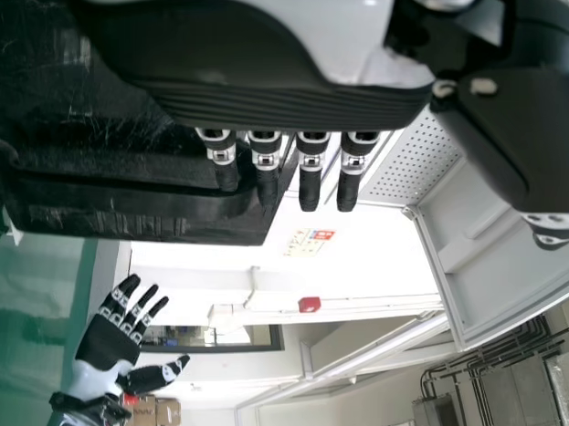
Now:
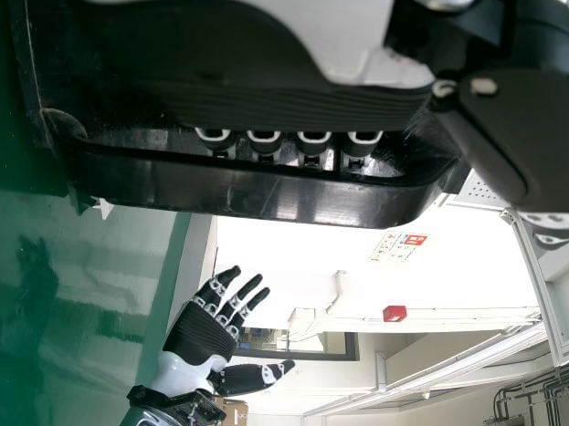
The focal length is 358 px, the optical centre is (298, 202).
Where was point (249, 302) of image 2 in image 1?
[151, 310]
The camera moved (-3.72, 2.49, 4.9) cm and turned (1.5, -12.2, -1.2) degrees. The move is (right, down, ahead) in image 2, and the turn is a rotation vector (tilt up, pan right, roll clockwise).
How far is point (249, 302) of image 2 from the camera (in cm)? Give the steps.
In image 1: (151, 310)
Lens distortion: too large to triangulate
Depth: about 36.6 cm
